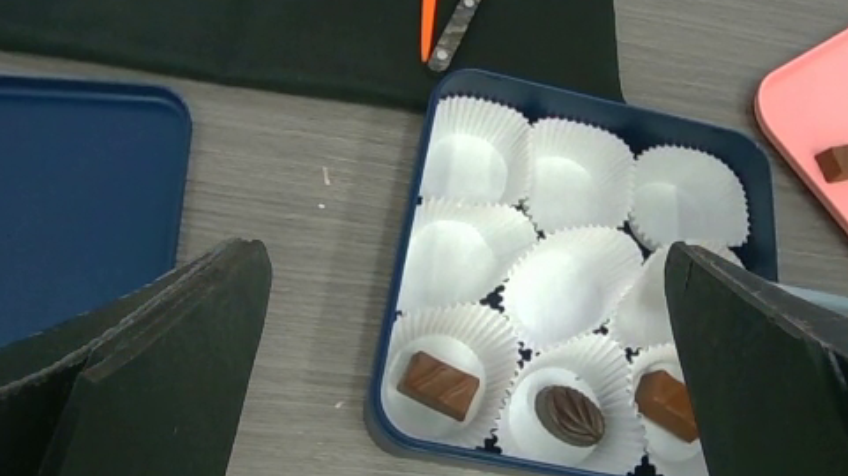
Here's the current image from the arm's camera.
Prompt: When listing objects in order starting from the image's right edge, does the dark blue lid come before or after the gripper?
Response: After.

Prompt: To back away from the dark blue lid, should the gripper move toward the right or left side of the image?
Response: Right.

